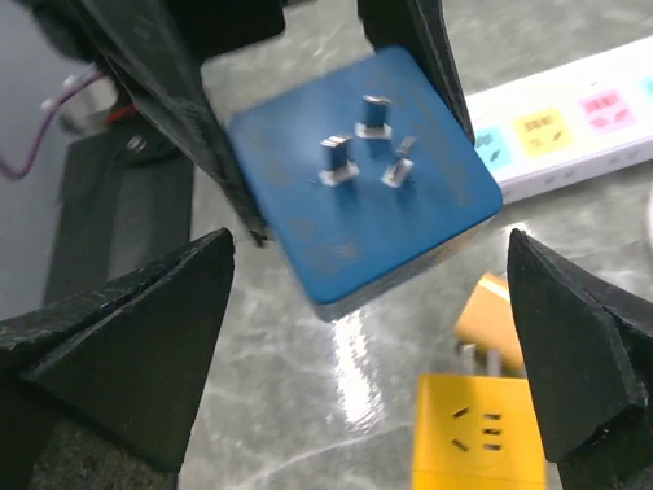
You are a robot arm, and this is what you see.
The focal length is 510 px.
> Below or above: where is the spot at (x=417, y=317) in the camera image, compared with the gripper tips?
below
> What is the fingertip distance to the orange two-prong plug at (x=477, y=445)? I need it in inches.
5.4 in
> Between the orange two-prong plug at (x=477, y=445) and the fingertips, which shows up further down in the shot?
the orange two-prong plug at (x=477, y=445)
